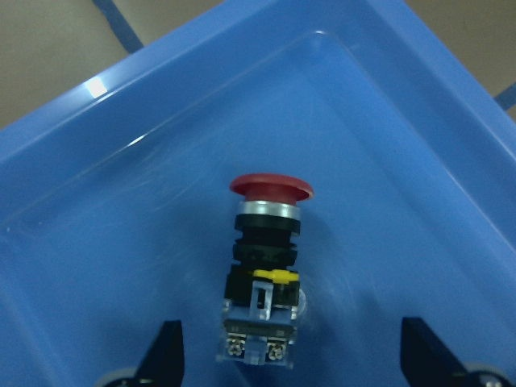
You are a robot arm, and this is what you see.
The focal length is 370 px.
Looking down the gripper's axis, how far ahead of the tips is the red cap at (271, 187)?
The remaining forward travel before the fingers are even with the red cap at (271, 187) is 0.005 m.

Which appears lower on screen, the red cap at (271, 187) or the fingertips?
In the camera image, the fingertips appear lower than the red cap at (271, 187).

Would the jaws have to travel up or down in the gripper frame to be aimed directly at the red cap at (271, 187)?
For pointing at the red cap at (271, 187), the required vertical shift in the gripper frame is up.

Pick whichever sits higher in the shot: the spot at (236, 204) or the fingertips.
The spot at (236, 204) is higher in the shot.

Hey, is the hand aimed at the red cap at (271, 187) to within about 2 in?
No

